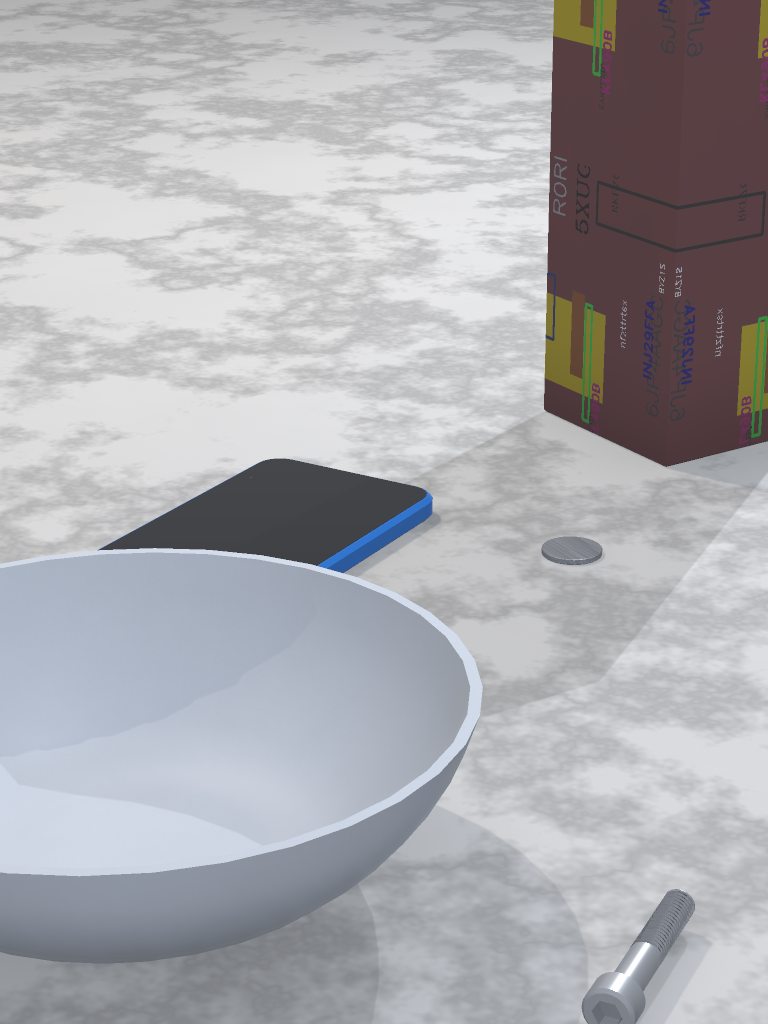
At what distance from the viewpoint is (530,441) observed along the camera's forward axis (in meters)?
0.857

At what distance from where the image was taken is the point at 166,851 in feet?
1.878

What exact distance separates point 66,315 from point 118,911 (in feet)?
1.829

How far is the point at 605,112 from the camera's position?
817 mm

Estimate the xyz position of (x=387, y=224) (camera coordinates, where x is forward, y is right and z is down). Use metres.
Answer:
(1.147, 0.002, -0.143)

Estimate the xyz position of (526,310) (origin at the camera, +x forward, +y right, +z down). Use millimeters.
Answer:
(1011, 63, -89)

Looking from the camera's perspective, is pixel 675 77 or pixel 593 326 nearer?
pixel 675 77

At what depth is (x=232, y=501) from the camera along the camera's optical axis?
0.779 meters

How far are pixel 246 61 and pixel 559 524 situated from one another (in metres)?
0.831

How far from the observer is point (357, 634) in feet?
2.000

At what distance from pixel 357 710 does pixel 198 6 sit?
4.021ft

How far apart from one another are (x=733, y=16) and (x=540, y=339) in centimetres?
22.0

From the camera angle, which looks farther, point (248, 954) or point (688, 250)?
point (688, 250)

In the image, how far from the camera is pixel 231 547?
74.2cm

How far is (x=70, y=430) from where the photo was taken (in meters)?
0.869

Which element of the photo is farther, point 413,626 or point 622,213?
point 622,213

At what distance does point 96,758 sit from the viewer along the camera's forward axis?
613 mm

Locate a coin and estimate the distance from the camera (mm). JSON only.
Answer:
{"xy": [572, 550], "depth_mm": 755}
